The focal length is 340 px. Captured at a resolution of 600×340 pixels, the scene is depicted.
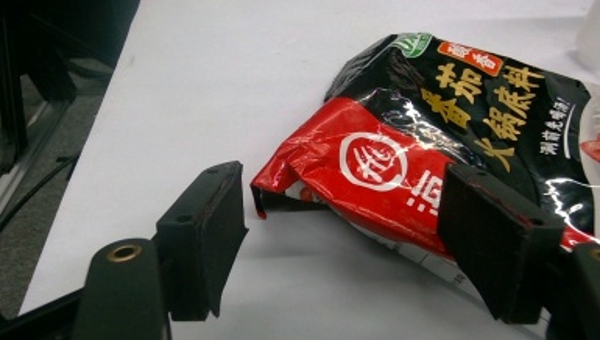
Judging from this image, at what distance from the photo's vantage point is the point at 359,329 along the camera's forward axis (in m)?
0.108

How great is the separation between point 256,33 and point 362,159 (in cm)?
16.2

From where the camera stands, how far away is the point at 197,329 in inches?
4.22

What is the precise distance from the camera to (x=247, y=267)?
4.79 inches

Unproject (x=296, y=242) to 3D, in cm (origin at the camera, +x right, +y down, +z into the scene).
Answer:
(-0.1, 2.8, 12.9)

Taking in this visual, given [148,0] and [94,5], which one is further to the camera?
[94,5]

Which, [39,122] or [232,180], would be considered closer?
[232,180]

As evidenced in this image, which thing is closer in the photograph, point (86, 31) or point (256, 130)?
point (256, 130)

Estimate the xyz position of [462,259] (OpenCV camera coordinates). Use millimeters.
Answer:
(41, 23, 84)

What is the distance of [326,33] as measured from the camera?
24.3cm

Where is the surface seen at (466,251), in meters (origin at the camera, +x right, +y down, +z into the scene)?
(0.041, 0.020, 0.082)

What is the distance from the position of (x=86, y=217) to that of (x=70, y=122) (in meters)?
1.160

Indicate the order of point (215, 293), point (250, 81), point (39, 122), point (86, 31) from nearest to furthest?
point (215, 293)
point (250, 81)
point (39, 122)
point (86, 31)

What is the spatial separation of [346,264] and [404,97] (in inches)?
2.84

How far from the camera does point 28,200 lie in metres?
0.880

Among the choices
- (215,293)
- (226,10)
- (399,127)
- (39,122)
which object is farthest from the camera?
(39,122)

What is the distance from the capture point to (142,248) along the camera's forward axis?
6.1 cm

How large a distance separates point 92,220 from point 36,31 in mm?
1247

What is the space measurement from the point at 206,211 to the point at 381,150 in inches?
2.95

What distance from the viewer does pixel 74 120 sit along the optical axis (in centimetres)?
108.7

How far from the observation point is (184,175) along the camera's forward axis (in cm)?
15.1

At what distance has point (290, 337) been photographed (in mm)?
106

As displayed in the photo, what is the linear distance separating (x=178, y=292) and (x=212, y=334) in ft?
0.162
